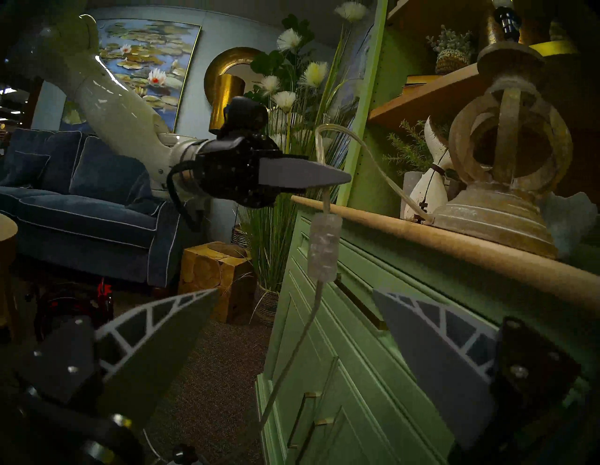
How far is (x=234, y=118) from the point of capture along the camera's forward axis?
0.24 meters

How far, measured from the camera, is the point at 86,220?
41.43 inches

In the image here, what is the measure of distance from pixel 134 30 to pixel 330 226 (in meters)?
2.88

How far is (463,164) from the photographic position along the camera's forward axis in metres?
0.22

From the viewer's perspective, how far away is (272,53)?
63.84 inches

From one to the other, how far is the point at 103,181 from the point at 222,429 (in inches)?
70.02

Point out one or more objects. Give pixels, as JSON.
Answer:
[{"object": "cable", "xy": [376, 164]}]

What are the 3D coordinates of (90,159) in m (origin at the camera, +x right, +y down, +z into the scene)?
(-1.577, -0.551, 1.492)

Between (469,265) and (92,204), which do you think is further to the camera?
(92,204)

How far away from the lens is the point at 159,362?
6.5 centimetres

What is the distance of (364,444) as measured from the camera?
246 mm

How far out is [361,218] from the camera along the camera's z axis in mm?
316

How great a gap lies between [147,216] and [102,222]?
0.25 m

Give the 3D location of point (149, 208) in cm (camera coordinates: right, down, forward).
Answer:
(-93.2, -14.5, 137.8)

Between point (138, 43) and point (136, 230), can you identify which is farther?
point (138, 43)

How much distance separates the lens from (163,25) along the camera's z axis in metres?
1.71

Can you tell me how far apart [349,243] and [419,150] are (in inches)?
13.79

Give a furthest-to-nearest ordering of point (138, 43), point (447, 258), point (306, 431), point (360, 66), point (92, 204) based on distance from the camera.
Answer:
point (138, 43), point (360, 66), point (92, 204), point (306, 431), point (447, 258)
